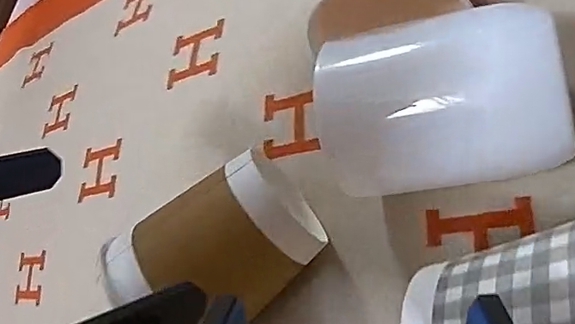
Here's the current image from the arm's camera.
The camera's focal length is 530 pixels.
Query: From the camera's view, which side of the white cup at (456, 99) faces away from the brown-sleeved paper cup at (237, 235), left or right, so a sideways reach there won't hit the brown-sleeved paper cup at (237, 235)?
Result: Right
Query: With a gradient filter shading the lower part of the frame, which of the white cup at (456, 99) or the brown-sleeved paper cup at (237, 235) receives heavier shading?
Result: The brown-sleeved paper cup
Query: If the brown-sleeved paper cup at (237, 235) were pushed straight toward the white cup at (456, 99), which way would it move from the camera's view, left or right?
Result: Right
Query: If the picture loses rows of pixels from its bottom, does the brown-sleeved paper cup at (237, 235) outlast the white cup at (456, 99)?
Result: No
